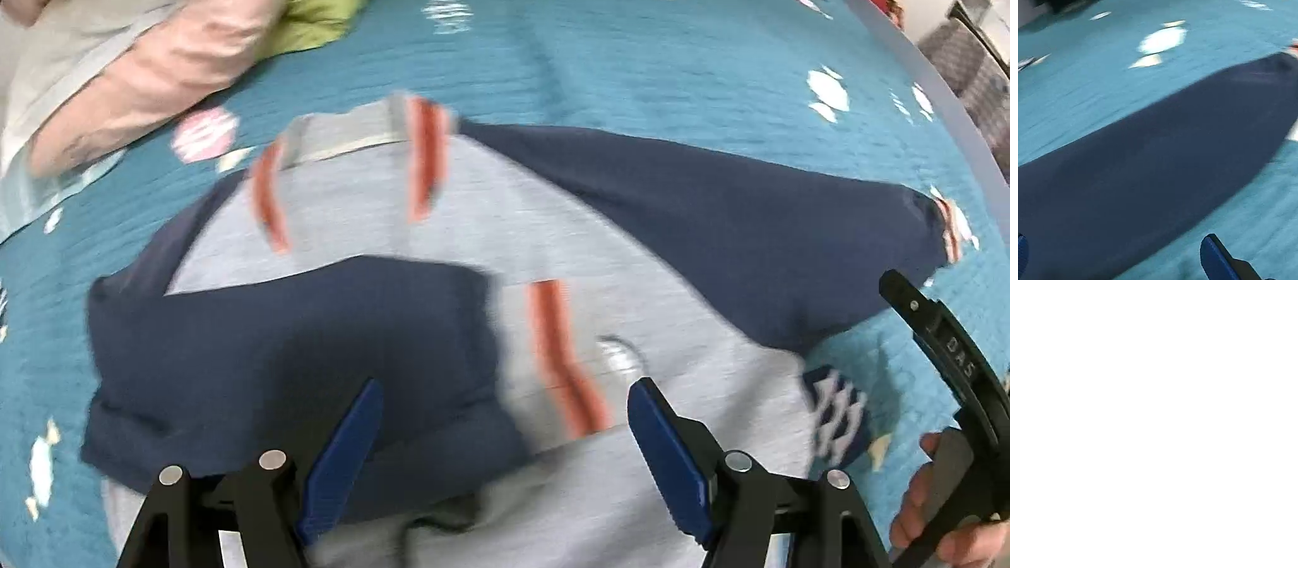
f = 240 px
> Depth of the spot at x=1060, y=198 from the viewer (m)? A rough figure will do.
0.18 meters
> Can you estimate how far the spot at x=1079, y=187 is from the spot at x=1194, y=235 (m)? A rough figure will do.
0.10 meters
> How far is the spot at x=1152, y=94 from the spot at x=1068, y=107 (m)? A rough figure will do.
0.11 meters
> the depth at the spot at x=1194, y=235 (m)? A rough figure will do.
0.16 meters
